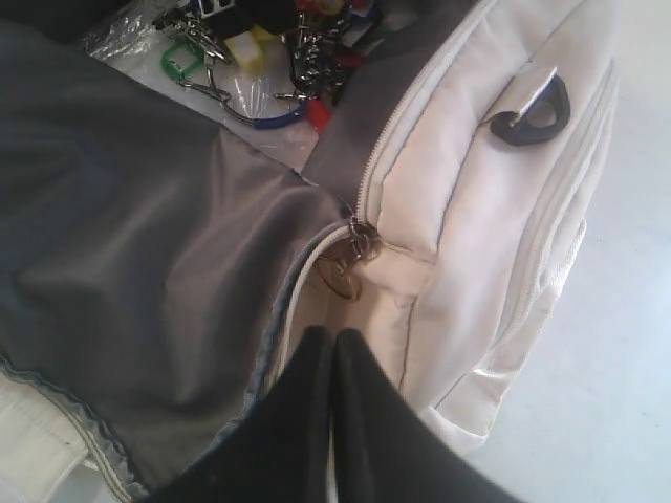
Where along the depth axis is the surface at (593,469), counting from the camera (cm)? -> 34.5 centimeters
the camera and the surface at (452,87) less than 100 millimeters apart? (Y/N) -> N
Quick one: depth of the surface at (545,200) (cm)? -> 22.9 centimeters
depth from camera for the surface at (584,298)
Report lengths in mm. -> 387 millimeters
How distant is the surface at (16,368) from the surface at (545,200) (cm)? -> 33.2 centimeters
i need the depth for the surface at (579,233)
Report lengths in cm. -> 37.9 centimeters
